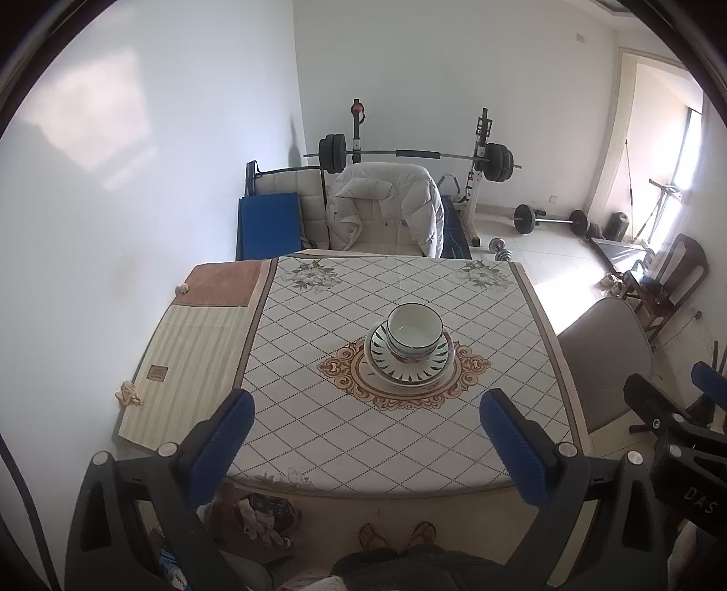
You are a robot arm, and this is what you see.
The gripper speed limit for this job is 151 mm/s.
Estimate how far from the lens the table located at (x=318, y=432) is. 53 centimeters.
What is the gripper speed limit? The gripper speed limit is 151 mm/s.
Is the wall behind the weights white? Yes, it's white.
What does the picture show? A room with a covered table holding stacked dishes, gripper jaws in the foreground, and weightlifting equipment behind.
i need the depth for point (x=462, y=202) 228 centimeters.
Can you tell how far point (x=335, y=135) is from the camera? 177 centimeters.
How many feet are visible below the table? Two feet.
